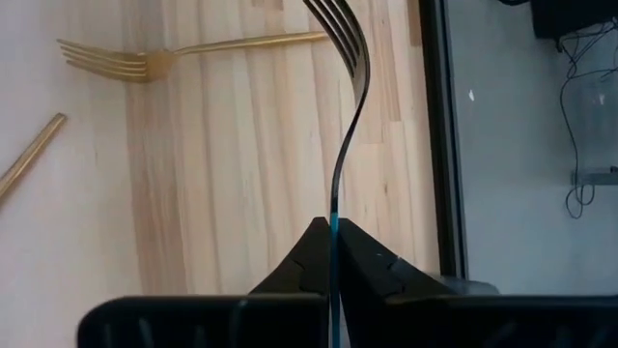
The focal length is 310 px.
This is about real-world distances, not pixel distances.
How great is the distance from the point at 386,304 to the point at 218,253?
0.187 meters

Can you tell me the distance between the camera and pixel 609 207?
225.4 centimetres

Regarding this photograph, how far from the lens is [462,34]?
158.9 centimetres

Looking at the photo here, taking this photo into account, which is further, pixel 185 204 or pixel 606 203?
pixel 606 203

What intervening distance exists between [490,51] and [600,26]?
30.82 inches

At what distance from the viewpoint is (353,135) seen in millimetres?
283

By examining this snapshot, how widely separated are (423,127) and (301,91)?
14.0cm

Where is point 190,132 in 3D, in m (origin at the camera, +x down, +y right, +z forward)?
(-0.030, -0.082, 0.220)

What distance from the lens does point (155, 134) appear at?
21.0 cm

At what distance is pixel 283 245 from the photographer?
0.249 m

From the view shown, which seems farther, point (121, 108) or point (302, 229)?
point (302, 229)

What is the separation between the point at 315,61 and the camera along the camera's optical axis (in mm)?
267

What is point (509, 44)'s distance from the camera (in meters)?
1.761

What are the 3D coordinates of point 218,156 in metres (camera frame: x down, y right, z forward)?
(-0.014, -0.064, 0.228)

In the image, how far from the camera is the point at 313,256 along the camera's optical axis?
74 millimetres

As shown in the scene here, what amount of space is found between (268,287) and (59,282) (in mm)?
192

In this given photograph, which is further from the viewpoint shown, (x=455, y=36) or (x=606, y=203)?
(x=606, y=203)

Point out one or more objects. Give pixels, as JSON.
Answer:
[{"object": "dark fork", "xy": [361, 80]}]
